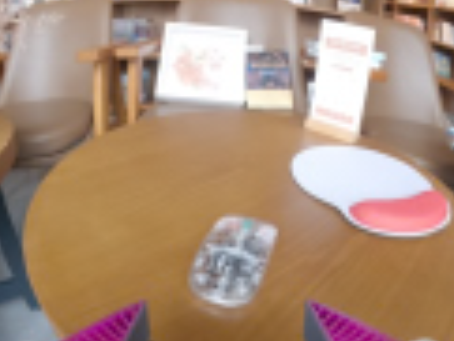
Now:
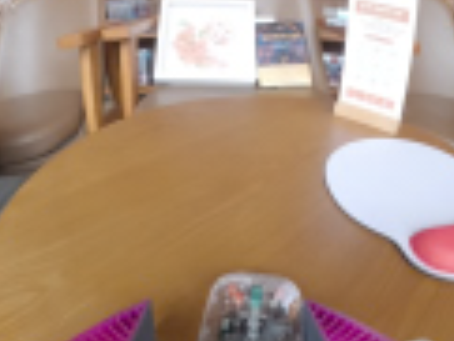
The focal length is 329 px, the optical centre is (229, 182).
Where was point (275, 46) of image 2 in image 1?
[263, 73]
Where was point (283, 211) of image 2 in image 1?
[257, 186]
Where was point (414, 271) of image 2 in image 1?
[350, 227]
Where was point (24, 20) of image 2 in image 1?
[39, 31]
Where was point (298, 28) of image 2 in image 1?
[284, 57]
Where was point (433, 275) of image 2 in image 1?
[366, 230]
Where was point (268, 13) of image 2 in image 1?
[258, 42]
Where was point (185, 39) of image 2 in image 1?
[184, 62]
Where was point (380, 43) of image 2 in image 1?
[343, 71]
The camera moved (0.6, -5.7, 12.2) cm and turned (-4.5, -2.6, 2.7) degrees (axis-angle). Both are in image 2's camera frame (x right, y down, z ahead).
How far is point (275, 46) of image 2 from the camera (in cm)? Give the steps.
Match in image 1: (263, 73)
Lens distortion: too large to triangulate
Depth by eye ≈ 92.0 cm
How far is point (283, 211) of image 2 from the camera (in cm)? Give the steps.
Match in image 1: (257, 186)
Lens distortion: small
Corrected for the turn = (257, 186) rotated by (4.5, 2.6, -2.7) degrees = (272, 158)
Disparity in y = 158 - 211 = -53 px
Pixels from centre = 158 - 182 = -24 px
Depth = (focal length · move down - pixels from centre · move ahead) / disparity = (329 · (-5.7) - (-24) · 12.2) / (-53) = (-1875.3 - (-292.8)) / (-53) = -1582.5 / (-53) = 29.9 cm
